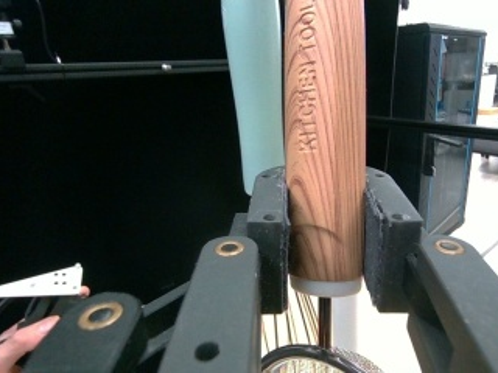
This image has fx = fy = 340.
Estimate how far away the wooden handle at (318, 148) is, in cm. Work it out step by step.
Real span ≈ 2.2 cm
Endpoints: (285, 148), (364, 148)
Span in pixels = 364 - 285 = 79 px
Depth = focal length · real span / span in pixels = 340 · 2.2 / 79 = 9.5 cm
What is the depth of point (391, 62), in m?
1.303
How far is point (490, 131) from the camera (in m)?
1.029
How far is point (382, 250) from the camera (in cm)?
7.9
